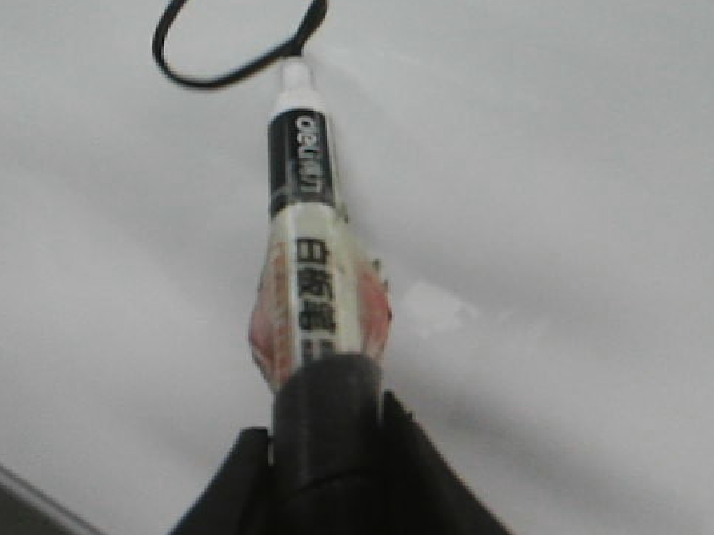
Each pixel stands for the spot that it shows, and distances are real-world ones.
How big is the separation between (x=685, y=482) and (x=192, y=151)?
0.174 metres

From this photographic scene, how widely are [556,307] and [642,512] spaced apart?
6.2cm

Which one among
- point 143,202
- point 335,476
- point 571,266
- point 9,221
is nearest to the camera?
point 335,476

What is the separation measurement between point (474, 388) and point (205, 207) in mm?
103

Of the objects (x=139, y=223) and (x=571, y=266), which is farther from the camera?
(x=139, y=223)

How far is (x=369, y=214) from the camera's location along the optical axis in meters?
0.218

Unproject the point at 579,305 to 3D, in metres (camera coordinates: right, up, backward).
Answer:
(0.061, -0.011, -0.203)

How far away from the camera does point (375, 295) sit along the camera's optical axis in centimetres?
13.4

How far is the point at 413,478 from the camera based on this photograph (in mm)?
91

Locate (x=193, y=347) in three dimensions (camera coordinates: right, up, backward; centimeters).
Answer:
(-5.7, -2.8, -25.3)

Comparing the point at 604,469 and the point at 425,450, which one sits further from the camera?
the point at 604,469

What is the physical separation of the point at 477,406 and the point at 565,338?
0.109 ft

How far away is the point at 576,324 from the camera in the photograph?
8.04 inches

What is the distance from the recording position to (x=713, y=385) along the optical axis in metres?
0.196

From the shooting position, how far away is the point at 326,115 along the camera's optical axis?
6.73 inches

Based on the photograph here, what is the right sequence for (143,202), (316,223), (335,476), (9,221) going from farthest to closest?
(9,221) > (143,202) > (316,223) > (335,476)

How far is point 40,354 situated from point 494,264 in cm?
19.1

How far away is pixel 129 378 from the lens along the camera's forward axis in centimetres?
27.5

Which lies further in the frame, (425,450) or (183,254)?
(183,254)

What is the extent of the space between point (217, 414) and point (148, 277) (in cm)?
5.7

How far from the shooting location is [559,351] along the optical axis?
0.679 feet

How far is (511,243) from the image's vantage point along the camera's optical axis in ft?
0.678

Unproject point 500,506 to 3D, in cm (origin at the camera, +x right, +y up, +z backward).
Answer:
(4.5, -7.4, -22.8)
